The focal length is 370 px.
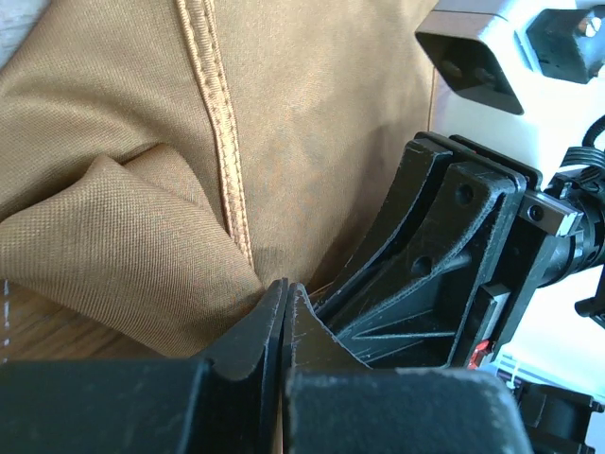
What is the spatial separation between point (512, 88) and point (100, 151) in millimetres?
133

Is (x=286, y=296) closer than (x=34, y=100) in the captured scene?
No

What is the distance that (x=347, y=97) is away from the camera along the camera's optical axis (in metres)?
0.181

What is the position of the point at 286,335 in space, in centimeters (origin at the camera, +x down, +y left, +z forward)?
(2.6, 0.5, 9.1)

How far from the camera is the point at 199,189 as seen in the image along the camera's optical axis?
0.122 m

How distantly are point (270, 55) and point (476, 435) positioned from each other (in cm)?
14.1

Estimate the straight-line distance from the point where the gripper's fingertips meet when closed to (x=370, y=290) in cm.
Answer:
3.7

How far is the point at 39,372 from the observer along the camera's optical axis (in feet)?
0.108

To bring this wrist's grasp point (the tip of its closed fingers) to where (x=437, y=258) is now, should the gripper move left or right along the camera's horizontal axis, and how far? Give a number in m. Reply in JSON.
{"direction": "right", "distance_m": 0.058}

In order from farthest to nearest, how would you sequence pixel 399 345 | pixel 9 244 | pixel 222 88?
1. pixel 399 345
2. pixel 222 88
3. pixel 9 244

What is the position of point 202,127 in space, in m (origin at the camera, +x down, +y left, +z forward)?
(-0.034, 0.035, 0.123)

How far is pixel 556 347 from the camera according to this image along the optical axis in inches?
26.18

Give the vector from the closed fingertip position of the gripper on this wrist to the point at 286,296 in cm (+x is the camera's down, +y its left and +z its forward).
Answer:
(-0.2, -0.1, -2.2)

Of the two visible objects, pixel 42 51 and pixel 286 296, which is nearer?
pixel 42 51

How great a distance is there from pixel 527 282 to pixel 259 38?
141mm

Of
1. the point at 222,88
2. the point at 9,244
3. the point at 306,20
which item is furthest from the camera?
the point at 306,20

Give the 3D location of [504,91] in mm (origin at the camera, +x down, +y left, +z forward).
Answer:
(-50, -70, 131)

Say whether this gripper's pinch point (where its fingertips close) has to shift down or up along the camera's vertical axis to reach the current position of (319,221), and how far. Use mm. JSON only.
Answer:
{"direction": "up", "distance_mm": 29}

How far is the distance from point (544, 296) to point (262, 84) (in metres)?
0.676

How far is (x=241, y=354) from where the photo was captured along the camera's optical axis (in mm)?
79

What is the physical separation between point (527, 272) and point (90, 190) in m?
0.154

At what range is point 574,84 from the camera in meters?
0.129

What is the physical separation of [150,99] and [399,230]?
0.362ft

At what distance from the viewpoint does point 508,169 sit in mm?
138

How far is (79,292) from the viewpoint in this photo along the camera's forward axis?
9.4 centimetres

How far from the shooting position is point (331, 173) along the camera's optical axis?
7.28 inches

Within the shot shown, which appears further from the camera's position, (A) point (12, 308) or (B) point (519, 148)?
(B) point (519, 148)
